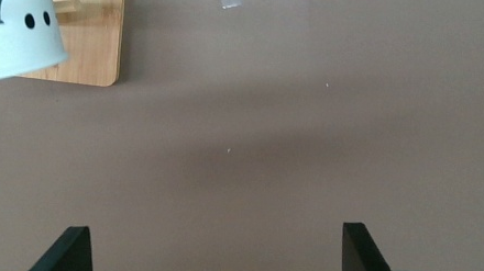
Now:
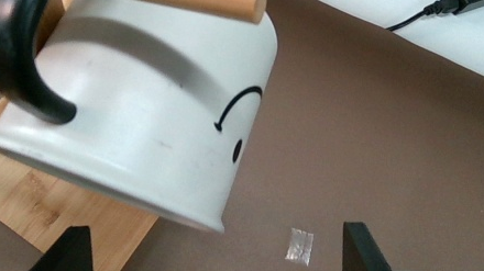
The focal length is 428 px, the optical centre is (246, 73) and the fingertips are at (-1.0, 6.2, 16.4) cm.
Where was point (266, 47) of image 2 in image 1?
out of view
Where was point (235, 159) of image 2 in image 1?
[33, 25]
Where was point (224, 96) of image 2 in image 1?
out of view
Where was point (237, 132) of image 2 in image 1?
[20, 12]
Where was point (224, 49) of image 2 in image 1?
out of view
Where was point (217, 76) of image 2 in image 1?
out of view
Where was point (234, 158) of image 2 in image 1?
[31, 25]
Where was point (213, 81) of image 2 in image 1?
out of view
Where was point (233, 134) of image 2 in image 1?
[17, 16]
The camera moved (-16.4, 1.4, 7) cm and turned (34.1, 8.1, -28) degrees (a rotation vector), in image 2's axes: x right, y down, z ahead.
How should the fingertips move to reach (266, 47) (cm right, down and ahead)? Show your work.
Match in image 1: out of view, so can't triangulate
Estimated depth ≈ 17.2 cm
Right of the camera = (x - centre x) · depth / focal length = (266 - 246) · 17.2 / 428 = 0.8 cm
Down from the camera = (y - centre y) · depth / focal length = (47 - 73) · 17.2 / 428 = -1.0 cm
Offset = (right, down, depth) - fingertips = (0.8, -1.0, 17.2) - (-1.0, 6.2, 16.4) = (1.8, -7.2, 0.8) cm
Between the fingers? no
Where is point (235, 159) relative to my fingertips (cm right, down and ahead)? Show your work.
Match in image 1: (33, 25)
Lens distortion: small
Corrected for the turn = (33, 25) rotated by (-34.1, -8.1, 28) degrees = (-69, 161)
Disparity in x = -69 - 235 = -304 px
Pixels from centre = -69 - 246 = -315 px
Depth = (focal length · move right - pixels from centre · move ahead) / disparity = (428 · (-16.4) - (-315) · 7) / (-304) = (-7019.2 - (-2205)) / (-304) = -4814.2 / (-304) = 15.8 cm
Right of the camera = (x - centre x) · depth / focal length = (235 - 246) · 15.8 / 428 = -0.4 cm
Down from the camera = (y - centre y) · depth / focal length = (159 - 73) · 15.8 / 428 = 3.2 cm
Offset = (right, down, depth) - fingertips = (-0.4, 3.2, 15.8) - (-1.0, 6.2, 16.4) = (0.6, -3.0, -0.6) cm
Between the fingers? no
